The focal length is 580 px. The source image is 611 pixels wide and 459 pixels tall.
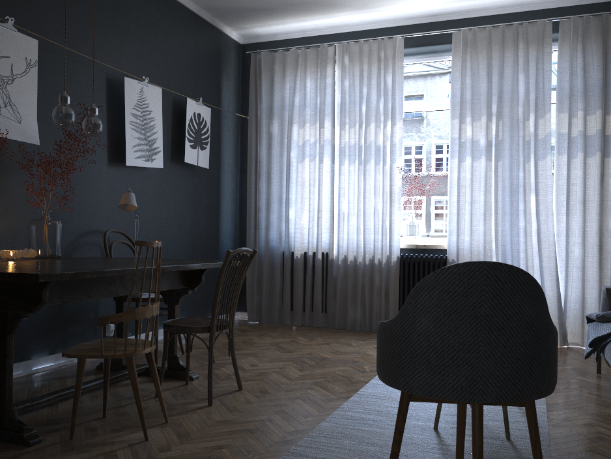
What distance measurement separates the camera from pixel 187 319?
329 centimetres

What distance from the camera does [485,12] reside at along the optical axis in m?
5.32

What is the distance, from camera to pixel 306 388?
3335 mm

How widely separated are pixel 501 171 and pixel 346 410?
2.97 m

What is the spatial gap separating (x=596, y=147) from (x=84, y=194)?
4.08 meters

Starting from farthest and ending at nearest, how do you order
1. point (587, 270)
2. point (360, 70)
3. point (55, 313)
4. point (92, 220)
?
point (360, 70)
point (587, 270)
point (92, 220)
point (55, 313)

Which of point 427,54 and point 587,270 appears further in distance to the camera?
point 427,54

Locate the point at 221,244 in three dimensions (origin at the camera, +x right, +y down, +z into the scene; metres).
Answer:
(-0.85, 0.16, 5.89)

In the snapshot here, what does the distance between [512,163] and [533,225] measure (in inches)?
22.2

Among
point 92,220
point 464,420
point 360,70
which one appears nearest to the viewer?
point 464,420

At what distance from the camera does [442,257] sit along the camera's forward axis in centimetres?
527

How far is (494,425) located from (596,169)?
2.97 m

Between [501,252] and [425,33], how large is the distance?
83.3 inches

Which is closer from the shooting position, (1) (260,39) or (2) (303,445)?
(2) (303,445)

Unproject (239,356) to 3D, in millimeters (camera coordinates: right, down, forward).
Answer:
(-483, 932, 4211)

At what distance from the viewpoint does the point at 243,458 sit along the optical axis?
2.26 metres

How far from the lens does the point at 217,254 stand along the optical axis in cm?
582

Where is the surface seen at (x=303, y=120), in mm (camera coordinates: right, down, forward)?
(-22, -1077, 5767)

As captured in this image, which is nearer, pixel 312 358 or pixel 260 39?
pixel 312 358

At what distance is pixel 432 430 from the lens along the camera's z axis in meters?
2.62

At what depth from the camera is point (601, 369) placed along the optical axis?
3965mm

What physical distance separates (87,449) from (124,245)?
234cm

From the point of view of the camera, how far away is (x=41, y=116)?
374 cm
